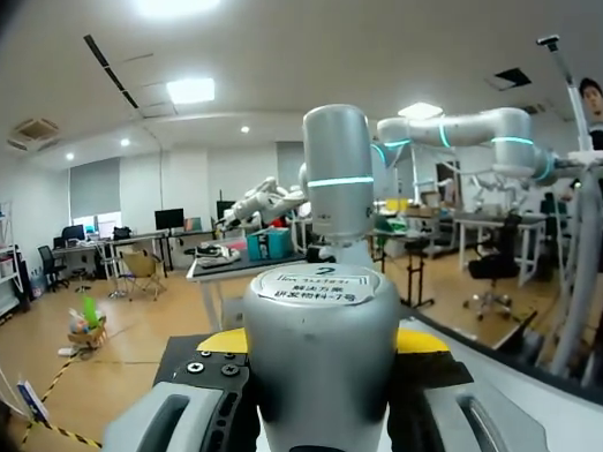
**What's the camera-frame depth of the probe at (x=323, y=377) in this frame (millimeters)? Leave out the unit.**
60

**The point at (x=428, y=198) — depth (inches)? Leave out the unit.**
152.8

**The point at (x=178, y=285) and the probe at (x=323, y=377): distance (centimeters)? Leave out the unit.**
402.5

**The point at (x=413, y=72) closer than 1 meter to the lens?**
No

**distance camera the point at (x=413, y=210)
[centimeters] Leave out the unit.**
410.9

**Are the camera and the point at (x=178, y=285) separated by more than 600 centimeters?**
No

